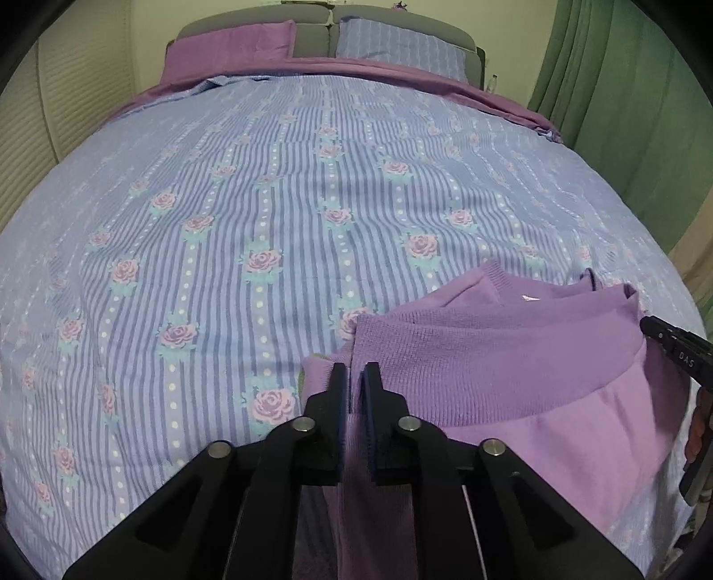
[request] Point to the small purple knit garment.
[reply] [512, 357]
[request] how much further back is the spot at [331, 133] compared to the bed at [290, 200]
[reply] 7.6 centimetres
